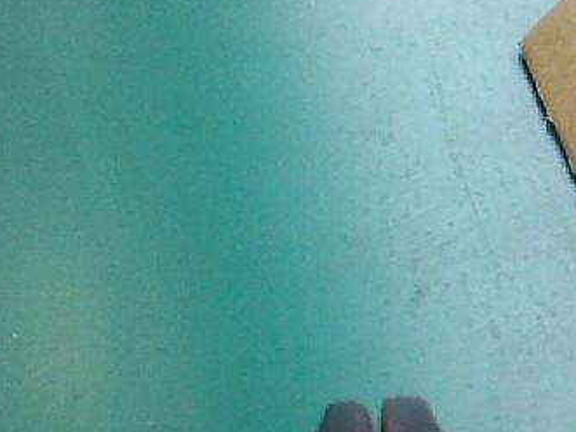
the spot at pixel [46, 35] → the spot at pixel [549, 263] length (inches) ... 10.6
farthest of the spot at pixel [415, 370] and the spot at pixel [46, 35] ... spot at pixel [46, 35]
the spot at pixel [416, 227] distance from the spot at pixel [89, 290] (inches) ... 5.3
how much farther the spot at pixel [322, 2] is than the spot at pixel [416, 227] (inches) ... 3.0
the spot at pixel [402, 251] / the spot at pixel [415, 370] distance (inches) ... 2.0
